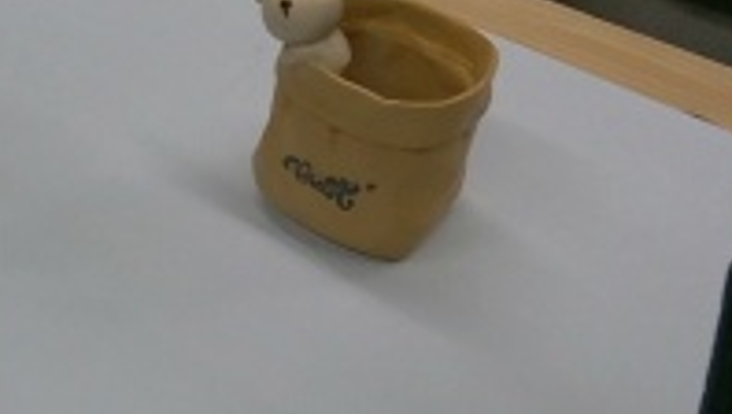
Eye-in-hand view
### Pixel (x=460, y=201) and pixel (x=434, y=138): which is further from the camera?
Pixel (x=460, y=201).

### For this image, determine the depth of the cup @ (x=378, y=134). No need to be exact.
About 28 cm.

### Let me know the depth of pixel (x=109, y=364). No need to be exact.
About 27 cm.

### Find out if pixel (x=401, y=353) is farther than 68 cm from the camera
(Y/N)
N.

